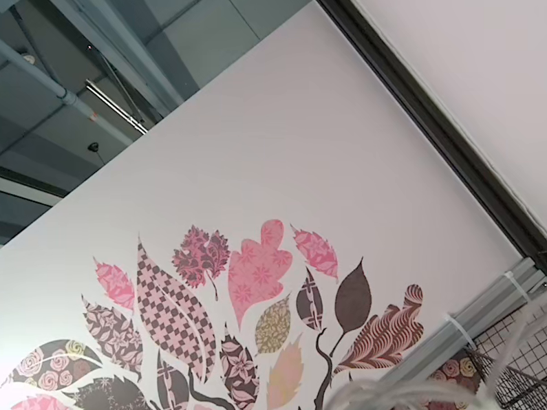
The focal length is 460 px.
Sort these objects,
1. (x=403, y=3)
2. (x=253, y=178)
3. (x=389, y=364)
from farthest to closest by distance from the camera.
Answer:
(x=253, y=178)
(x=389, y=364)
(x=403, y=3)

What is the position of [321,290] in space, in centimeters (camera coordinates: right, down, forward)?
(7.0, 11.3, 65.7)

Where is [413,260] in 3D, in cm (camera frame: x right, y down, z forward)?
(19.9, 7.2, 64.6)

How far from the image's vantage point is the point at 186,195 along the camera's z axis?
0.704 m

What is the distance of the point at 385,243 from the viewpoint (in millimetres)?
655

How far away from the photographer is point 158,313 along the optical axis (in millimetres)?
683

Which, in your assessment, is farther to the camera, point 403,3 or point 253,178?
point 253,178

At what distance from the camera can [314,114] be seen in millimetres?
697

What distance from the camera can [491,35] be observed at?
1.502 ft

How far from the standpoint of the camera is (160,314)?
26.87 inches

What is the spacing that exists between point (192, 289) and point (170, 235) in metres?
0.082

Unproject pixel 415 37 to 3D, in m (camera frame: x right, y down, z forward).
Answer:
(0.184, -0.201, 0.586)

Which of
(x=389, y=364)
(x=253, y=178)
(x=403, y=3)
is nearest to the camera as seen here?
(x=403, y=3)

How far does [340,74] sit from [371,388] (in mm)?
423

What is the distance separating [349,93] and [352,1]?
12.4cm

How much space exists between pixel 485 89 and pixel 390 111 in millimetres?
173

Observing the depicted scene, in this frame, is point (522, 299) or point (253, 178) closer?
point (522, 299)

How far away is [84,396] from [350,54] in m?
0.614

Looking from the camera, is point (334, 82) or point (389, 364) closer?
point (389, 364)

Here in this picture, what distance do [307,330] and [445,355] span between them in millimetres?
187

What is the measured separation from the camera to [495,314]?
0.595 metres

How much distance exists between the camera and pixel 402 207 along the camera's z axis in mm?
659

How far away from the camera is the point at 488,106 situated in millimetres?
537
